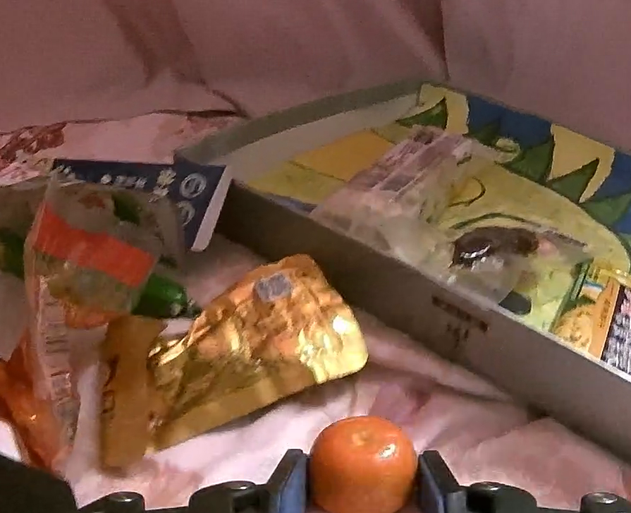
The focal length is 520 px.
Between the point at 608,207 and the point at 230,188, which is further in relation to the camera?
the point at 608,207

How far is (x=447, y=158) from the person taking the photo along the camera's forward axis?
0.964ft

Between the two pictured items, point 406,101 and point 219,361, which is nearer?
point 219,361

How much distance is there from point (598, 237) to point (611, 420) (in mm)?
168

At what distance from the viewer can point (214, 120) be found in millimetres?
393

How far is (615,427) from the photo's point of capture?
15.1 cm

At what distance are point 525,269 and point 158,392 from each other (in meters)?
0.146

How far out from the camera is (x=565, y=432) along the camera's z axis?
163 millimetres

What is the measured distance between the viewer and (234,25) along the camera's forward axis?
0.416 metres

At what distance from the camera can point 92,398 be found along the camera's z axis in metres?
0.173

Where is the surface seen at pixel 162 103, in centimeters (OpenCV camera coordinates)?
(-12.4, -12.7, 40.5)

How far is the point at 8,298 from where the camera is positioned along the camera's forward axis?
228 mm

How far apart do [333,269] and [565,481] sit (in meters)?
0.124

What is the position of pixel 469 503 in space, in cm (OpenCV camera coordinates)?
(3.1, 5.0, 9.5)

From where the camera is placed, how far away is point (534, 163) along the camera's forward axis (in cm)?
36.4

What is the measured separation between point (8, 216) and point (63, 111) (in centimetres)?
17.0

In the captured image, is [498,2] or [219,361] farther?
[498,2]

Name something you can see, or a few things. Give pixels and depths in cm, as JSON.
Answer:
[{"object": "grey tray", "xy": [427, 304], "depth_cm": 19.2}, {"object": "small orange mandarin", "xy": [362, 478], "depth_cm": 12.5}]
